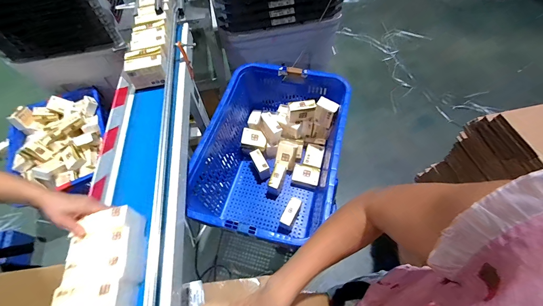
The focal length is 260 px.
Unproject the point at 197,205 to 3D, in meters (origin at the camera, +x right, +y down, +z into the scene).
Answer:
(-0.263, 0.186, 0.906)

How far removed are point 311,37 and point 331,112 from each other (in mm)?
601

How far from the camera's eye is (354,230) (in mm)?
384

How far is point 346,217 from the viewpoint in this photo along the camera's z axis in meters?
0.389

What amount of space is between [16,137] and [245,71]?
1.327 metres

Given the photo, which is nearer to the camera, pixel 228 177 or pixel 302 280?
pixel 302 280

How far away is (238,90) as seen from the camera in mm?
1113

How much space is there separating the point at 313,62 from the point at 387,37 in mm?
1183

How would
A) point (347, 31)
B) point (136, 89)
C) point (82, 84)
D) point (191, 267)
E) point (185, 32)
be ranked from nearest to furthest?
point (136, 89), point (185, 32), point (191, 267), point (82, 84), point (347, 31)

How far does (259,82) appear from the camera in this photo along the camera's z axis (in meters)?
1.183

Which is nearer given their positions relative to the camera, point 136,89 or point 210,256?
point 136,89

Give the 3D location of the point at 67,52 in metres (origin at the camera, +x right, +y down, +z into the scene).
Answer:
(-1.126, -0.557, 1.411)

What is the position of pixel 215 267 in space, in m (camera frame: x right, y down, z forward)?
(-0.302, 0.613, 1.367)

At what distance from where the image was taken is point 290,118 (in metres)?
1.175

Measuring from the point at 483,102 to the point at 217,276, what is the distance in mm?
1999

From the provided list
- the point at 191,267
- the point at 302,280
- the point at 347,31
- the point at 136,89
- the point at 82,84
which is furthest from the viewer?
the point at 347,31

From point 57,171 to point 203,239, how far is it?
2.704 ft

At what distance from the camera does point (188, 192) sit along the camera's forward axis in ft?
2.879

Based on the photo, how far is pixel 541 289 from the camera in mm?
133

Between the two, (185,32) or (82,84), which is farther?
(82,84)

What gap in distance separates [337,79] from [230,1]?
625mm

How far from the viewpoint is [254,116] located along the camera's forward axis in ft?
4.206

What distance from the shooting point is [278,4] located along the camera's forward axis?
3.995ft
